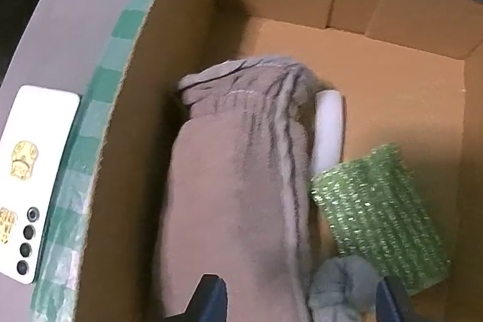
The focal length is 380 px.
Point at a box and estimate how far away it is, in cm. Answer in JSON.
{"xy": [433, 48], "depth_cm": 29.0}
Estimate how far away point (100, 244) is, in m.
0.164
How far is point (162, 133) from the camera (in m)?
0.224
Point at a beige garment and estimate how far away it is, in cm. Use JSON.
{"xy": [237, 188], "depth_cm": 20.5}
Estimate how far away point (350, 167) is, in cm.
25.5
